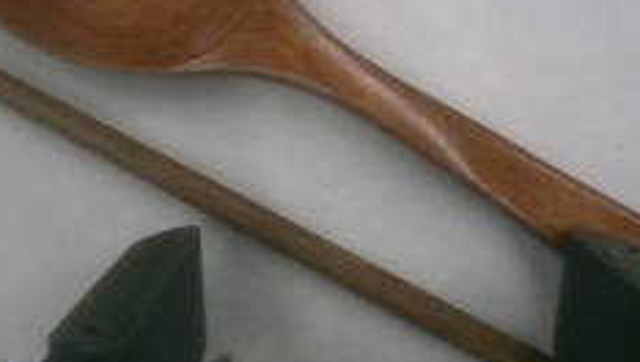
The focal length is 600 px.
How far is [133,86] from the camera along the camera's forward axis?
109 mm

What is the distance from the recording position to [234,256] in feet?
0.348

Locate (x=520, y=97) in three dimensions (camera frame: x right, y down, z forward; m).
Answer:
(0.037, -0.015, 0.110)

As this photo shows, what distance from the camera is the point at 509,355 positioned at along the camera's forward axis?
104mm

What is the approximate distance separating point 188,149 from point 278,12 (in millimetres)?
29

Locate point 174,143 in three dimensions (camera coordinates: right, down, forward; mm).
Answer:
(-26, -6, 108)

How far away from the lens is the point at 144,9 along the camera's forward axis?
0.330 ft

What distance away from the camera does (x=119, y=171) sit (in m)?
0.108

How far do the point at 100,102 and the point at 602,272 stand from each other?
3.43 inches

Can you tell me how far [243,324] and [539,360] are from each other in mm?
54

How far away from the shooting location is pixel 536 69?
111 millimetres

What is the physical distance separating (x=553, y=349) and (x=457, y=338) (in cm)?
1.7

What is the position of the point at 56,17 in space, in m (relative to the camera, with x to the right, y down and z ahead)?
(-0.044, -0.027, 0.101)

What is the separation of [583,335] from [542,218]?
0.026 meters

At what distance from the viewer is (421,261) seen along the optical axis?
10.7 cm

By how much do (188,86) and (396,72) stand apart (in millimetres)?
38

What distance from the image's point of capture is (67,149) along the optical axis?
0.354 feet

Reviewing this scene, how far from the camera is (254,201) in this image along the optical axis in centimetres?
10.7
